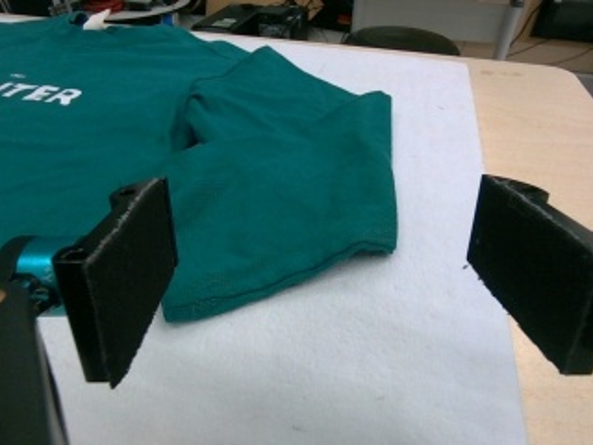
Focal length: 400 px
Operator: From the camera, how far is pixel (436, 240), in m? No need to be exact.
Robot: Its depth is about 0.19 meters.
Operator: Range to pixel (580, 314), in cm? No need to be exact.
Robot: Maybe 7 centimeters.
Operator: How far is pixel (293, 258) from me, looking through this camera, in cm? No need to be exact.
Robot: I'd estimate 17 centimeters.
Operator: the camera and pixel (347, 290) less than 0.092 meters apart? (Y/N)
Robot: N.
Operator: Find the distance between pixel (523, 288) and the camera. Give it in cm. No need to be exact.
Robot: About 9 centimeters from the camera.
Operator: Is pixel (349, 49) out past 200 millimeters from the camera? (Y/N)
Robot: Y.
